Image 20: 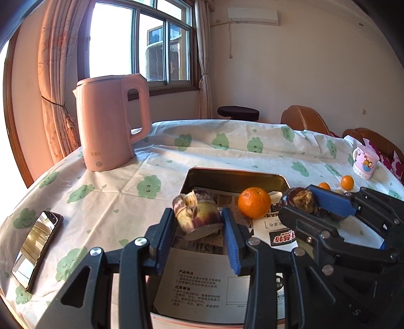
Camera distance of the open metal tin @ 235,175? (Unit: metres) 0.227 meters or so.
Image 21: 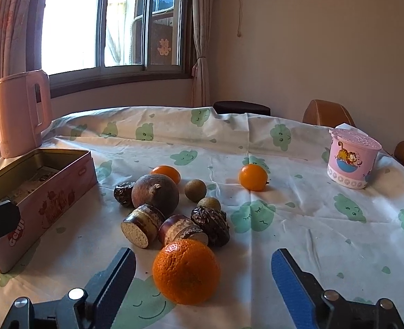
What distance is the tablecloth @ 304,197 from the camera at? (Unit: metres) The camera is 0.264 meters from the tablecloth @ 304,197.
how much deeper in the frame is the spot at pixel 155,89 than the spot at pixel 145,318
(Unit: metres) Around 1.768 meters deeper.
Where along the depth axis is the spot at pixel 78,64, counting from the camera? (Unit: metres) Depth: 1.230 meters.
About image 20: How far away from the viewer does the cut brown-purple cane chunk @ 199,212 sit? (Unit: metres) I'd estimate 0.099 meters.
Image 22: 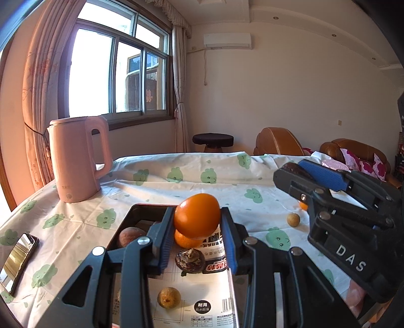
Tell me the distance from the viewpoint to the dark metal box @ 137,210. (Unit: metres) The camera is 0.250 meters from the dark metal box @ 137,210.
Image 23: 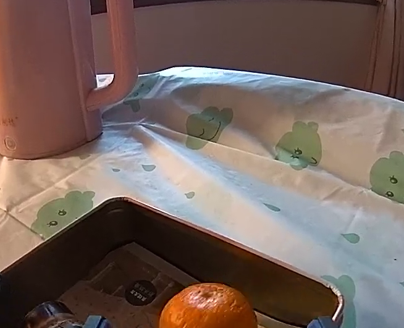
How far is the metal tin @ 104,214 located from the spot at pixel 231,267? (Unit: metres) roughly 0.084 meters
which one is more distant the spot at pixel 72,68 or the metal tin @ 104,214 Farther: the spot at pixel 72,68
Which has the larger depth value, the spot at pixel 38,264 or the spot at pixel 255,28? The spot at pixel 255,28 is the farther one.
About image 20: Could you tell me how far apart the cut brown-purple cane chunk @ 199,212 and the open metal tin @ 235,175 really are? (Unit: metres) It comes to 0.142 meters.
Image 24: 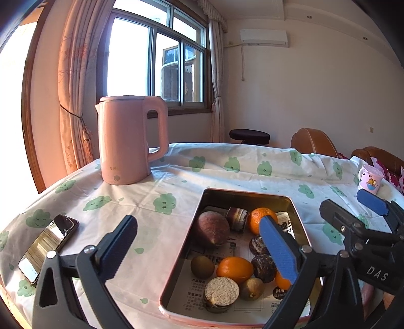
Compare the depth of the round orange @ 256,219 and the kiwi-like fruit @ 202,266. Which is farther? The round orange is the more distant one.
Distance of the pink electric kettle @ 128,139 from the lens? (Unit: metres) I'd say 0.328 meters.
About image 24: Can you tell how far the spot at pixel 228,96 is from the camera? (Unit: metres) About 2.368 meters from the camera.
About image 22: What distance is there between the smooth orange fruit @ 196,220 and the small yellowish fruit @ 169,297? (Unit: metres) Looks like 0.106 meters.
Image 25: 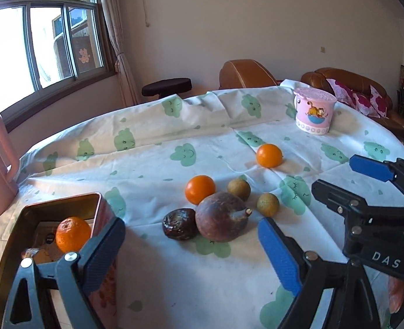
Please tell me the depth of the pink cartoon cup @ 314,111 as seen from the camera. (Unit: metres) I'd estimate 0.302 meters.
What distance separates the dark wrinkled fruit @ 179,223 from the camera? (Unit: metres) The depth is 0.161 meters.
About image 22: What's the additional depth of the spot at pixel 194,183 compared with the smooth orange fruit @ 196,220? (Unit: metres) Something like 0.300 meters.
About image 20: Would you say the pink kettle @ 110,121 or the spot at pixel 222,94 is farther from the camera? The spot at pixel 222,94 is further.
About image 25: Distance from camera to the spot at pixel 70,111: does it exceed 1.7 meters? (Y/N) N.
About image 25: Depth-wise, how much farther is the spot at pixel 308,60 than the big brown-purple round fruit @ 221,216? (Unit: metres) About 1.794 meters.
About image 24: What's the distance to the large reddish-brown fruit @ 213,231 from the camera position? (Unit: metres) It's roughly 0.172 meters from the lens.
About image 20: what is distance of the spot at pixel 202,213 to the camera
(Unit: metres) That's 0.099 meters.
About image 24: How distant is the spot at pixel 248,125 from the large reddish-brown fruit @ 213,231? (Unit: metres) approx 2.529 meters
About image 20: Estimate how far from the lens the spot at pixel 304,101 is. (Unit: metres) Maybe 1.797 meters.
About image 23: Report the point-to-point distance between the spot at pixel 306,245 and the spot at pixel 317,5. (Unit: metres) Best guess: 1.721 meters.
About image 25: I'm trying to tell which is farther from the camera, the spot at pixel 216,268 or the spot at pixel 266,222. The more distant is the spot at pixel 216,268.
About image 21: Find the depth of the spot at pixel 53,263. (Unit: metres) It's 0.144 meters away.
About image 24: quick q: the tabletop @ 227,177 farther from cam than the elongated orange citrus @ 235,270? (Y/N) Y.
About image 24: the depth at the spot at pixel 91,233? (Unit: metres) 0.194 meters or so.
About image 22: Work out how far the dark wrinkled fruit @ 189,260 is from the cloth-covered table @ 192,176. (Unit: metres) I get 0.270 meters.
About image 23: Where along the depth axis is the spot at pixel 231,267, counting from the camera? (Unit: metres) Somewhere near 0.195 meters.
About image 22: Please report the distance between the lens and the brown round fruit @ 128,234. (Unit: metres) It's about 0.175 meters away.
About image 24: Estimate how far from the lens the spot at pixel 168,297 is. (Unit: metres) Estimated at 0.115 meters.
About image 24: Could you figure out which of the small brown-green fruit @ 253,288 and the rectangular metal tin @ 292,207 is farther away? I think the rectangular metal tin.
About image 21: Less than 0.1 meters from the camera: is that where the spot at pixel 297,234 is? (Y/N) N.
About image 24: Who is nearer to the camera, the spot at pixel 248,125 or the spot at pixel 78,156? Should be the spot at pixel 78,156.
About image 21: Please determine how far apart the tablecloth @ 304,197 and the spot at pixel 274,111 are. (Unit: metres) About 2.315 meters.
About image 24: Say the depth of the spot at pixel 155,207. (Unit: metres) Approximately 0.271 meters.
